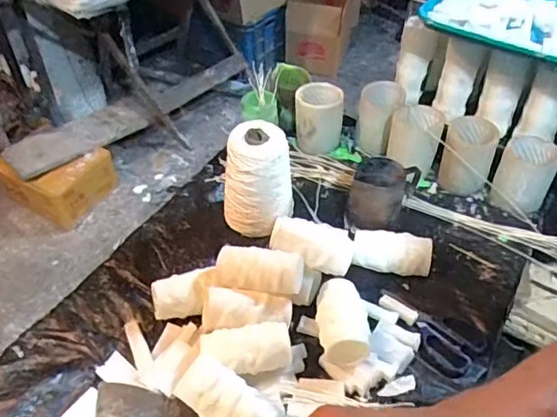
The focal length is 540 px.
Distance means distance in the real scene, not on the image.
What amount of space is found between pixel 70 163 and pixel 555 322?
170.0 centimetres

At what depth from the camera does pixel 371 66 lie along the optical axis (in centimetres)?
279.7

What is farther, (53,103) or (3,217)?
(53,103)

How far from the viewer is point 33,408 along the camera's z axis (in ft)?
2.37

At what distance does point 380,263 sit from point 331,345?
0.612 ft

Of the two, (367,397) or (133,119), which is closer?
(367,397)

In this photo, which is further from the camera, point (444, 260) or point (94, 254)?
point (94, 254)

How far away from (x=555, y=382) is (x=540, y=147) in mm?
707

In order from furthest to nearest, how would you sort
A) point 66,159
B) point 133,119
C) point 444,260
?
1. point 133,119
2. point 66,159
3. point 444,260

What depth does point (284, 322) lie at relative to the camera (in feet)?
2.49

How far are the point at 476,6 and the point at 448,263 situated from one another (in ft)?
1.39

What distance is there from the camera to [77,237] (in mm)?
2055

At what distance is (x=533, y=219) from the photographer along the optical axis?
36.85 inches

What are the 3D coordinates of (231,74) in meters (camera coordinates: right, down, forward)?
(-0.235, -0.675, 2.724)

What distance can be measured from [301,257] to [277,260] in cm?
4.7

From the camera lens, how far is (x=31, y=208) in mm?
2094

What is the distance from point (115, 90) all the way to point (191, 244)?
2087mm

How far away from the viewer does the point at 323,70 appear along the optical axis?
2.84 metres

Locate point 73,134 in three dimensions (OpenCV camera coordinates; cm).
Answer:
(-81.6, -29.5, 214.6)

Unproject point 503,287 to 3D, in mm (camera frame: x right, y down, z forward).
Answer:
(353, 124, 846)

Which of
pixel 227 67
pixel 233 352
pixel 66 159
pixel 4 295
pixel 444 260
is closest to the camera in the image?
pixel 233 352

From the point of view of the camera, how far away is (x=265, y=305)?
76.7 centimetres

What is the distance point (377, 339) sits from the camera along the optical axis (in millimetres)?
772
